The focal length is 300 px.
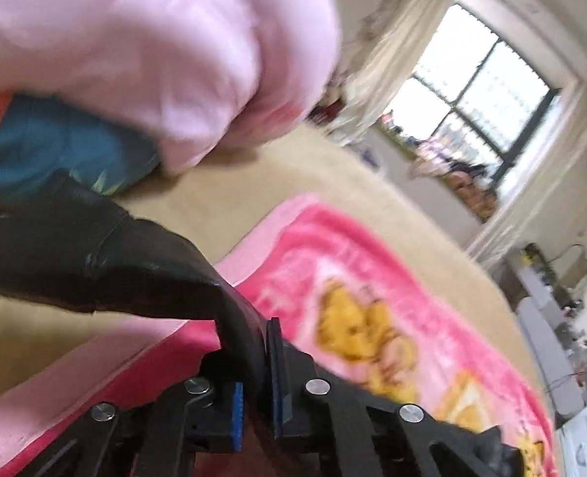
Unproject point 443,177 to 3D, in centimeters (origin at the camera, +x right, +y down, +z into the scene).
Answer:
(140.5, -57.5, 252.6)

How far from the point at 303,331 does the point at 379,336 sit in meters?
0.144

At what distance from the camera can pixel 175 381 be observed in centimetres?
21.3

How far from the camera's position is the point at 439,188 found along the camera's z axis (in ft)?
8.422

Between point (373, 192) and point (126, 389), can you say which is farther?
point (373, 192)

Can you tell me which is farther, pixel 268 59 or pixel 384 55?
pixel 384 55

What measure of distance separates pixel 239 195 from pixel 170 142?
22.1 cm

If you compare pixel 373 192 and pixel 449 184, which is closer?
pixel 373 192

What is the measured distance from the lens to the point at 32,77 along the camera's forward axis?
0.152 meters

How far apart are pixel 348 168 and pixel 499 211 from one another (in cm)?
201.2

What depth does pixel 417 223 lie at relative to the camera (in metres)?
1.235

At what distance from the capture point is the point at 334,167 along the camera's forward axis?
3.692 ft

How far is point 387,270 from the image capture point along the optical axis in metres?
0.615

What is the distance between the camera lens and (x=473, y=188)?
246.5 cm

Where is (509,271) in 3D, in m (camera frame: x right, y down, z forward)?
(2.181, 0.284, 2.447)

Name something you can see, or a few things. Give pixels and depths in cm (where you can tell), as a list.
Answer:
- teal pillow (36, 154): 20.0 cm
- pale pink duvet (110, 41): 17.5 cm
- black jacket sleeve (85, 252)
- pink bear-print blanket (379, 287): 52.9 cm
- window (482, 100)

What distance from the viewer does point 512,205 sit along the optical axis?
2.232 meters

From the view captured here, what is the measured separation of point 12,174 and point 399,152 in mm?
2799
